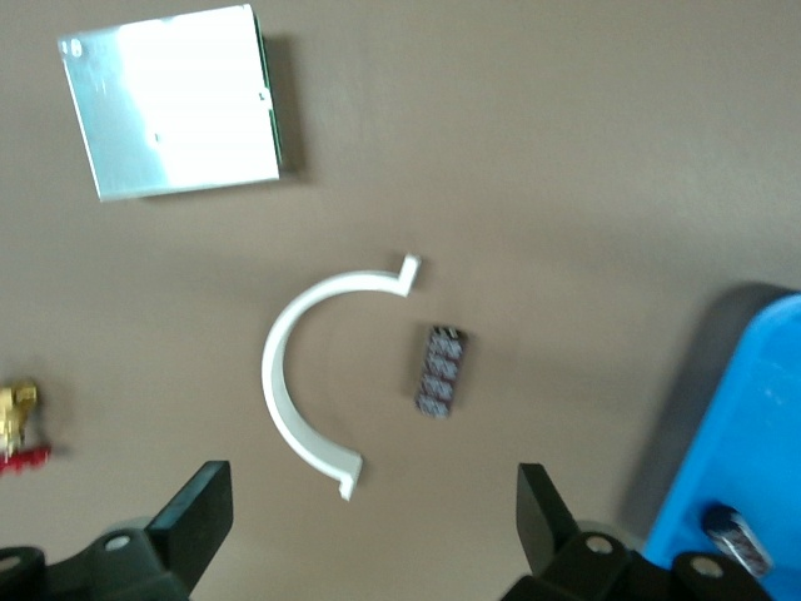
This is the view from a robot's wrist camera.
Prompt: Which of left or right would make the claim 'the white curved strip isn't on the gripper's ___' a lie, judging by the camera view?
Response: left

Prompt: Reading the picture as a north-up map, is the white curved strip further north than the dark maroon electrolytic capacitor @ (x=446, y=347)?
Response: no

